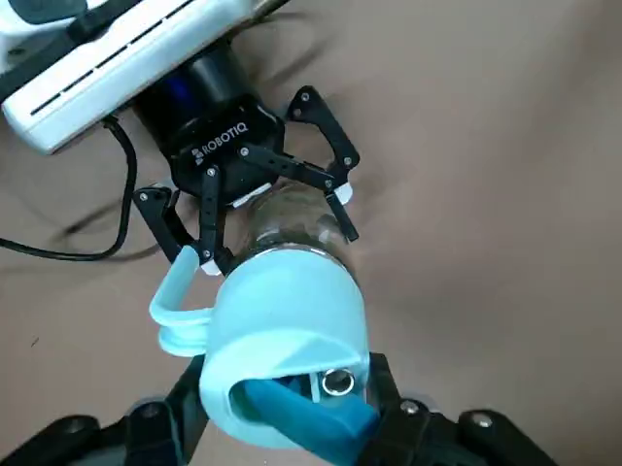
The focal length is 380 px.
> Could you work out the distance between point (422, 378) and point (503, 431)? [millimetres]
288 millimetres
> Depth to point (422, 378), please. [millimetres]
359 millimetres
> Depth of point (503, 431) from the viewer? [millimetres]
92 millimetres
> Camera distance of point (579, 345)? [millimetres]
358 millimetres
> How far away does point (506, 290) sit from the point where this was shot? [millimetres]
345 millimetres
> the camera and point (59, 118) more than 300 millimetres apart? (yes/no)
No
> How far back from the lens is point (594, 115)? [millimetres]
316 millimetres
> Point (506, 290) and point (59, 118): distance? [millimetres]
357 millimetres
